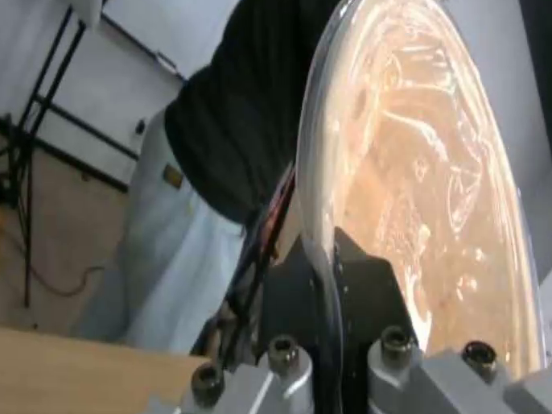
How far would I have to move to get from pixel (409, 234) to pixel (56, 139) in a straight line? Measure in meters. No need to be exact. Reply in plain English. The 3D distance between pixel (409, 234) and pixel (56, 139) comes to 2.73 m.
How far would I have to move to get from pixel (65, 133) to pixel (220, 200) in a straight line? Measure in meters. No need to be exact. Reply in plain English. The 3D distance between pixel (65, 133) and pixel (220, 200) comes to 1.98 m.
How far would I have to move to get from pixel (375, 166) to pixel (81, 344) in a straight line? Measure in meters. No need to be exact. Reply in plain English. The 3D distance between pixel (375, 166) and pixel (81, 344) comes to 0.56 m.
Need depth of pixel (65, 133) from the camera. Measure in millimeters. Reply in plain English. In this image, the depth of pixel (65, 133) is roughly 2492 mm.
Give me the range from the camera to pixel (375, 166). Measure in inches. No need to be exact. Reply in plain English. In camera coordinates, pixel (375, 166) has a depth of 7 in.
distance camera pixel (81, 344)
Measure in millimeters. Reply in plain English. The depth of pixel (81, 344) is 596 mm.
